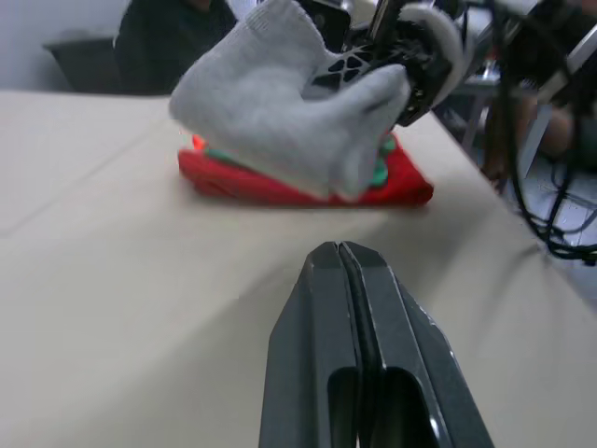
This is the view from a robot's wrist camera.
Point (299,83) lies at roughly 0.158 m from the camera.
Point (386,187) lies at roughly 0.313 m from the camera.
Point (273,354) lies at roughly 0.063 m from the camera.
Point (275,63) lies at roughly 0.154 m from the camera.
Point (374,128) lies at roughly 0.155 m from the camera.
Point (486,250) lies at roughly 0.277 m from the camera.
